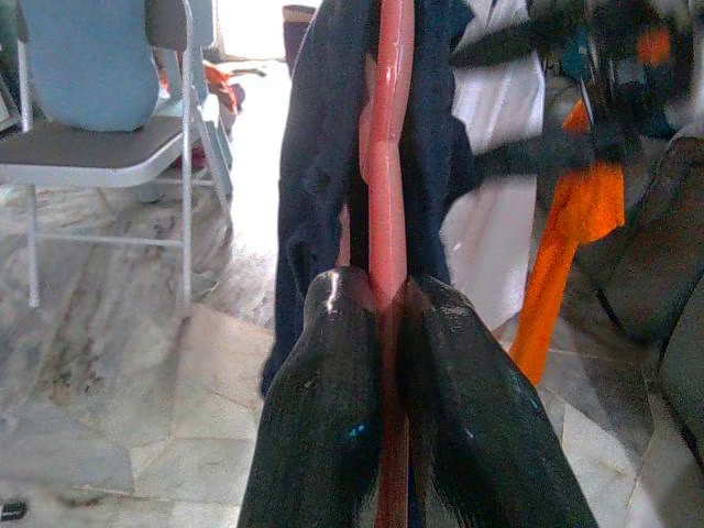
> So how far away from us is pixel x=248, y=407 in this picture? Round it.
37 inches
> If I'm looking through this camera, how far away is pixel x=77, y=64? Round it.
40 inches
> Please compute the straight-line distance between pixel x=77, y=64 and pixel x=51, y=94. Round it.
4 inches
